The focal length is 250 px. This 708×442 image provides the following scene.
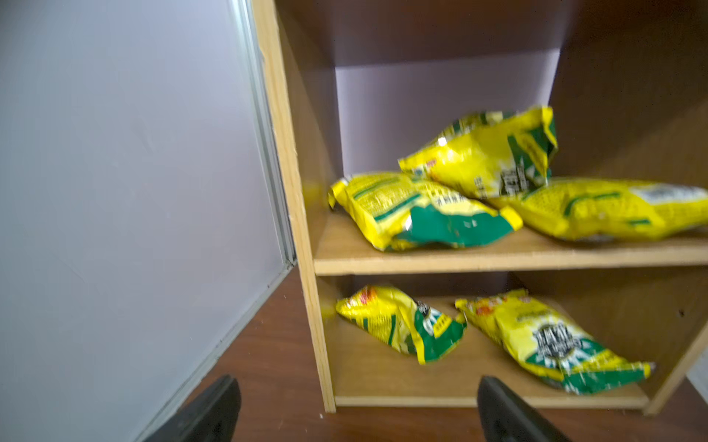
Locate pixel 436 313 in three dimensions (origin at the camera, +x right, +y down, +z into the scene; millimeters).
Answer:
(90, 79, 274)

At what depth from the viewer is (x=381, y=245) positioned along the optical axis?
0.186 meters

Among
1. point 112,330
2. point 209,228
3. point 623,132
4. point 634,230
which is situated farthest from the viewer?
point 209,228

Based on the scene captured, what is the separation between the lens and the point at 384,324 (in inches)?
11.74

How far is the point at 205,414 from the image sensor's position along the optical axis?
0.245 feet

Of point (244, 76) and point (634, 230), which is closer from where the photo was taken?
point (634, 230)

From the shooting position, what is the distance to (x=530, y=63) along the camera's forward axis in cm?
37.0

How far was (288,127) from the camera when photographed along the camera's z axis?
15.3 centimetres

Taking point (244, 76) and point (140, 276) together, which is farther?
point (244, 76)

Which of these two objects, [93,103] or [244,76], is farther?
[244,76]

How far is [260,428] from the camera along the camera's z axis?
0.247 meters

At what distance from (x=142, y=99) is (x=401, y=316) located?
15.07 inches

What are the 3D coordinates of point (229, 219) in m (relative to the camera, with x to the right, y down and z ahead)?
(-0.213, -0.027, 0.423)

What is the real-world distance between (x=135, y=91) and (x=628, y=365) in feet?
1.855

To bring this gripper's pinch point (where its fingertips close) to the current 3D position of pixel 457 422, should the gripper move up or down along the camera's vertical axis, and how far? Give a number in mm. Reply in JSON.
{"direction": "down", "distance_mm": 119}

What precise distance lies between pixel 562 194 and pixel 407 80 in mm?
324

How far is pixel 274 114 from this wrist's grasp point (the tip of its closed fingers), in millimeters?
141

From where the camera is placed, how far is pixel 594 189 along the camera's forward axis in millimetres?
183

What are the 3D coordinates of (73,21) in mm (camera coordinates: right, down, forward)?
(-265, -191, 235)

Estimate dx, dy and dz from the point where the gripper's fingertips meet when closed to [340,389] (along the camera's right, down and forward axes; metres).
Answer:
(-0.015, 0.100, 0.165)

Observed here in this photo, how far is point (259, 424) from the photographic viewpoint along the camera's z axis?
25.1 centimetres

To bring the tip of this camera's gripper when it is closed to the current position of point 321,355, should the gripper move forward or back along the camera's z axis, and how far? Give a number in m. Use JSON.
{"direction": "forward", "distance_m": 0.134}

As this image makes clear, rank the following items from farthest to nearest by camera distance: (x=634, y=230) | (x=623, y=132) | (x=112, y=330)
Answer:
(x=112, y=330), (x=623, y=132), (x=634, y=230)

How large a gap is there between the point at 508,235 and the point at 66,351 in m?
0.408

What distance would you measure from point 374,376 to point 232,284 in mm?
292

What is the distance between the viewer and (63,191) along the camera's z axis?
0.758 feet

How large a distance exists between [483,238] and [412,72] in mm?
345
